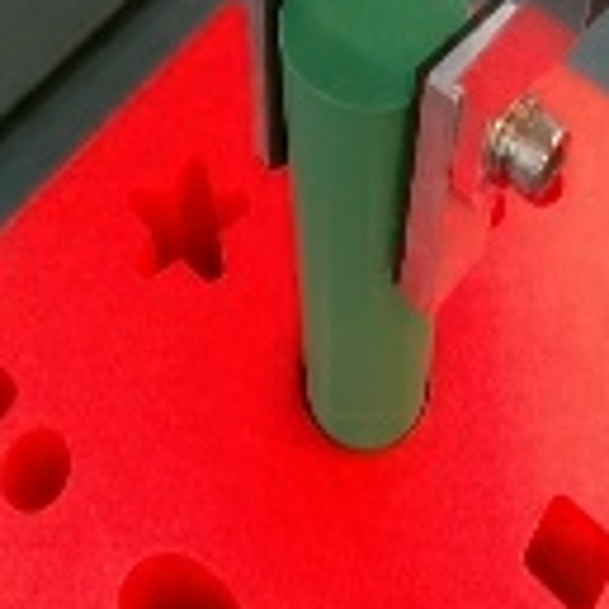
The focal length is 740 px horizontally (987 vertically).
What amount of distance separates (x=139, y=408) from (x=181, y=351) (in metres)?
0.016

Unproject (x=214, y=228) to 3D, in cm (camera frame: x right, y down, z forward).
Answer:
(-3.0, -1.9, 24.8)

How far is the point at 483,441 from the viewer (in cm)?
18.9

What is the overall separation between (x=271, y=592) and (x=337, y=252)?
70 millimetres

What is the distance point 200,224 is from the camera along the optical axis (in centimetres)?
24.5

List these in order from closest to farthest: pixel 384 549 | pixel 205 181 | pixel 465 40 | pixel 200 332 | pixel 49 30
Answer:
pixel 465 40 < pixel 384 549 < pixel 200 332 < pixel 205 181 < pixel 49 30

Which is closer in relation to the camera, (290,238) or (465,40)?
(465,40)

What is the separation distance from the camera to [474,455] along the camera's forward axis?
187mm

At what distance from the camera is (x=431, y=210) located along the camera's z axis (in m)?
0.121

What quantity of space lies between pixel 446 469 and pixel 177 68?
13.6 centimetres

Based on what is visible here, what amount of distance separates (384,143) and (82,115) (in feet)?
0.688

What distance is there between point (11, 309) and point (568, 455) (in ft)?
0.508

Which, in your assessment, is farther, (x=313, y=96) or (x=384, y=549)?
(x=384, y=549)

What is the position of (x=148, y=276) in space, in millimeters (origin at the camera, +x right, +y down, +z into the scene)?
(-45, -6, 214)

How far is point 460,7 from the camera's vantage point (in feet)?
0.407

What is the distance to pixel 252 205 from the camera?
0.734ft

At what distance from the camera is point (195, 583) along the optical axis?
0.188m

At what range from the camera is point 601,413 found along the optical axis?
19.1cm

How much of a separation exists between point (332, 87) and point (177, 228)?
131 millimetres

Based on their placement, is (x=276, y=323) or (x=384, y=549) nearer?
(x=384, y=549)

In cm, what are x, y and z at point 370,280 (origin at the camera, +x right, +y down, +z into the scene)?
(1.3, -0.3, 14.2)

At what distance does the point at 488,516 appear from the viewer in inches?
7.10

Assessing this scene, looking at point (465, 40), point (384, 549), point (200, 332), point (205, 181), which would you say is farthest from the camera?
point (205, 181)
